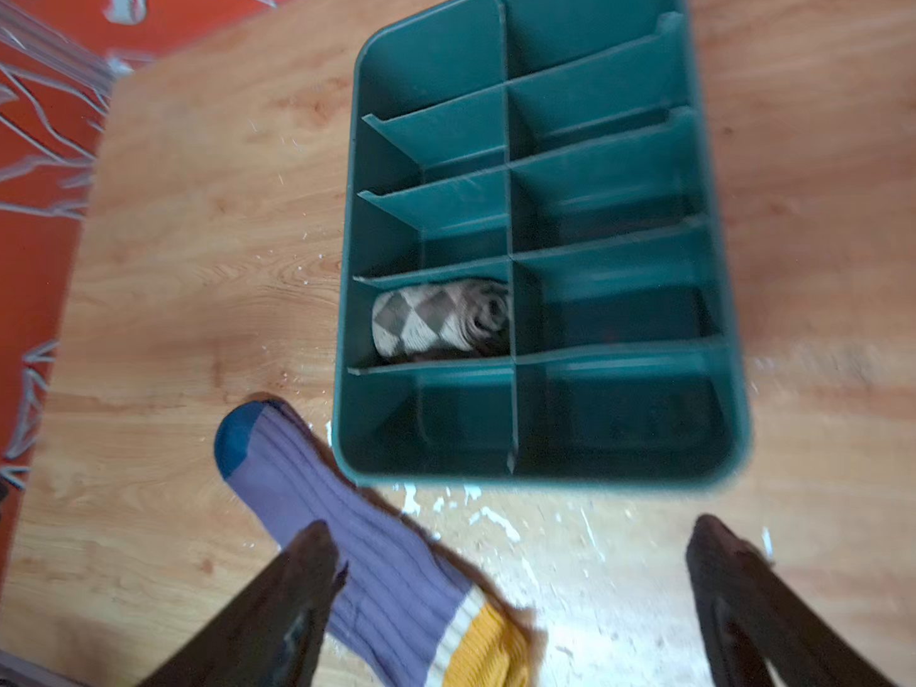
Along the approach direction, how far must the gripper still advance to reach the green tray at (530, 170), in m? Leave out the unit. 0.225
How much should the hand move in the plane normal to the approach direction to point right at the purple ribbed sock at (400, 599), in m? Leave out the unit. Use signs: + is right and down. -0.082, 0.234
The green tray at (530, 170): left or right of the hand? right
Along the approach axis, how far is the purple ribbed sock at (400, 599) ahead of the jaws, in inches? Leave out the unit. 4.8
